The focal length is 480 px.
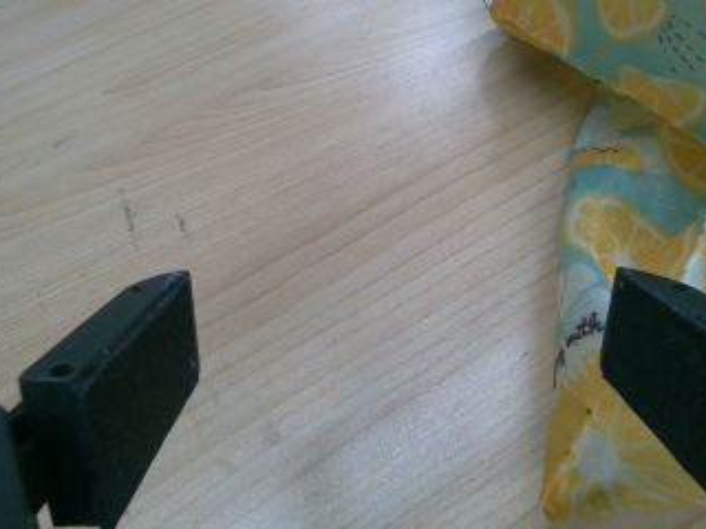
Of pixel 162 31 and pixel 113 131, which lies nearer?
pixel 113 131

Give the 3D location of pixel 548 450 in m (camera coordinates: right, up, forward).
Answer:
(0.053, -0.051, 0.131)

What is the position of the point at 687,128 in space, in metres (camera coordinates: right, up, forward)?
(0.121, 0.049, 0.173)

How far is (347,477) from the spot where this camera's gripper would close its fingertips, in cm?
6.3

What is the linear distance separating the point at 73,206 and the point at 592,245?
0.219 metres

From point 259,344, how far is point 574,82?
7.23 inches

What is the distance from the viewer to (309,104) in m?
0.237

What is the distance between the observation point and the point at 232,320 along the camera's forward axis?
17.6 centimetres

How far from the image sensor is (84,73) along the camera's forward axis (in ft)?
0.911

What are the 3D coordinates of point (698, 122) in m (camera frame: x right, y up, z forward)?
(0.122, 0.050, 0.169)

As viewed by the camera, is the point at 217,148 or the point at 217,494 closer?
the point at 217,494

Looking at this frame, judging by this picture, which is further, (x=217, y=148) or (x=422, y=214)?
(x=217, y=148)

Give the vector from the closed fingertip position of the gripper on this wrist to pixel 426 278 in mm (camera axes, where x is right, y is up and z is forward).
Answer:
(18, 2, 61)

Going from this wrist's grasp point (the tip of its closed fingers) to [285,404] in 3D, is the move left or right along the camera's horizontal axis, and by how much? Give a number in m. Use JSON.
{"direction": "left", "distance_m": 0.031}

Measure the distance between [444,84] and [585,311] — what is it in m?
0.139

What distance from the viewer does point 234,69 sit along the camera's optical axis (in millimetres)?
261

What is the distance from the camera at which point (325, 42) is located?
0.263 m

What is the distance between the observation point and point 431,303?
0.557ft

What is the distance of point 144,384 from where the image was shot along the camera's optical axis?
0.249 ft

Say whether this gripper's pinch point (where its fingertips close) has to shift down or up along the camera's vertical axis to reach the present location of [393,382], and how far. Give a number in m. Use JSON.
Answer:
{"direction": "down", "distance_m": 0.031}

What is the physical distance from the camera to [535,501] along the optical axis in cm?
13.2

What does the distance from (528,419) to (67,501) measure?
0.123 metres

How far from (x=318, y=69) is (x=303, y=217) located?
9.8 cm

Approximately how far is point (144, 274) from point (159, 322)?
0.123 meters

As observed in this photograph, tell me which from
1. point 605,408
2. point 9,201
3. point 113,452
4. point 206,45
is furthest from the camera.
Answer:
point 206,45

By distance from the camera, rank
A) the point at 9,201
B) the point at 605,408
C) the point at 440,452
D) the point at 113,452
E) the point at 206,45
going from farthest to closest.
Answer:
the point at 206,45 > the point at 9,201 > the point at 440,452 > the point at 605,408 > the point at 113,452

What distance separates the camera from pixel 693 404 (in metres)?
0.075
